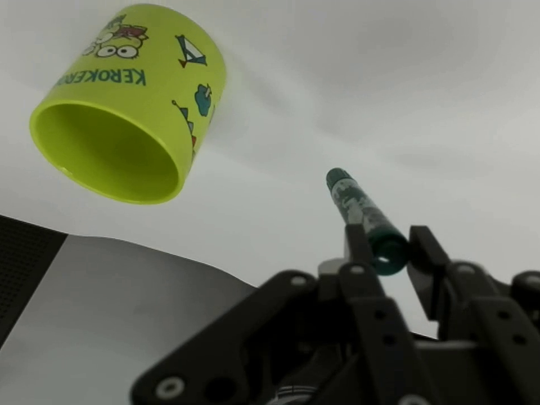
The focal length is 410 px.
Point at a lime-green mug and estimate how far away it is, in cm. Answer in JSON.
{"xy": [133, 107], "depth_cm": 21.1}
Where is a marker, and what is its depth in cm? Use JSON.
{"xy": [359, 205], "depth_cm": 20.0}
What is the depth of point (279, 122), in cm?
32.4
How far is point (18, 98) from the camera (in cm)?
34.2
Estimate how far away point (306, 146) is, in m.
0.341
